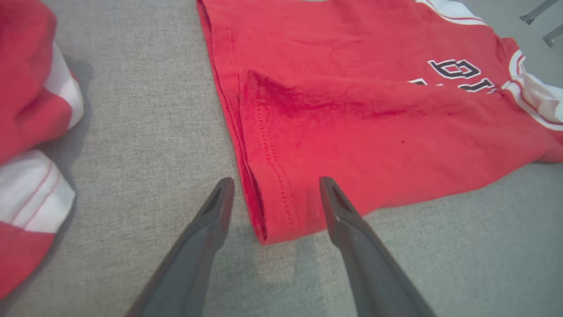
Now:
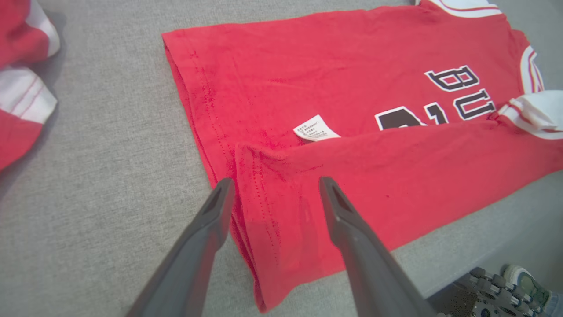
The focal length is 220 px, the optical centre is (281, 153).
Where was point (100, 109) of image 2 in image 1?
[132, 208]
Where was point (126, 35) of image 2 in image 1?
[170, 103]
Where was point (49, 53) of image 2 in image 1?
[70, 127]
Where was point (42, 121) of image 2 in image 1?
[54, 230]
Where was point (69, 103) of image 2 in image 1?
[91, 196]
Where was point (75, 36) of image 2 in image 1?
[104, 98]
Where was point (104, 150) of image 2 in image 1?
[136, 269]
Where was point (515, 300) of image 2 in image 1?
out of view
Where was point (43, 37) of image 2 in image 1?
[65, 109]
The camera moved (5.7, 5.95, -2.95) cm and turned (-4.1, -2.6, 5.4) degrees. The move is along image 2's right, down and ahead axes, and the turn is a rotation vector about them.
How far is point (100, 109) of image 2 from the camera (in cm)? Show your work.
In image 1: (132, 208)
Lens distortion: too large to triangulate
Estimated depth ≈ 15.2 cm
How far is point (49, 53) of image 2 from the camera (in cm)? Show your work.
In image 1: (70, 127)
Lens distortion: too large to triangulate
Estimated depth ≈ 14.7 cm
